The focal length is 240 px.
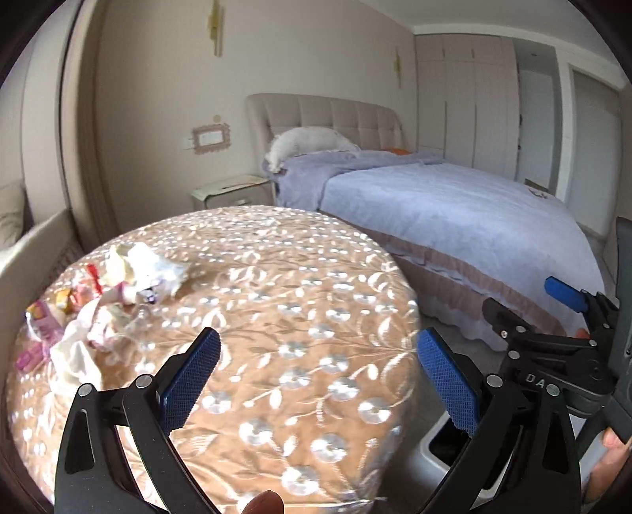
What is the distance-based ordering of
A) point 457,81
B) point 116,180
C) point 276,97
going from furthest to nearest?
point 457,81
point 276,97
point 116,180

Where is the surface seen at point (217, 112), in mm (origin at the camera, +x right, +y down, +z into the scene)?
(-695, -1055, 1340)

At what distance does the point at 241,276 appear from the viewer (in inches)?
13.60

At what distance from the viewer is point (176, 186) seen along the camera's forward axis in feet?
4.515

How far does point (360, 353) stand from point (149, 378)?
19.1 cm

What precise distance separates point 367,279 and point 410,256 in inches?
26.98

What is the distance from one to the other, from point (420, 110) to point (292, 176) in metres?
2.775

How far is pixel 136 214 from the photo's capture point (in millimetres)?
1239

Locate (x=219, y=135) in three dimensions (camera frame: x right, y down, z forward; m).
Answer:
(-0.687, -0.904, 1.427)

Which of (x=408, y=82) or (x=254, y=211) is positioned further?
(x=408, y=82)

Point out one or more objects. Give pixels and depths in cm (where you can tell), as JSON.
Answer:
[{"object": "beige sofa", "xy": [36, 241]}, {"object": "round table", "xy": [296, 316], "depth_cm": 27.1}]

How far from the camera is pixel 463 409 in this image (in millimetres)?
61

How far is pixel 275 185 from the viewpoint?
149.1cm

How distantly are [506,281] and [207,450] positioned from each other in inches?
34.57

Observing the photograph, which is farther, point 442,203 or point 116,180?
point 116,180

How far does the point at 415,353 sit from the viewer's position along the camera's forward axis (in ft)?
0.696

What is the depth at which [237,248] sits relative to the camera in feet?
1.396

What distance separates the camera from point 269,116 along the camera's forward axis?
1.501 metres
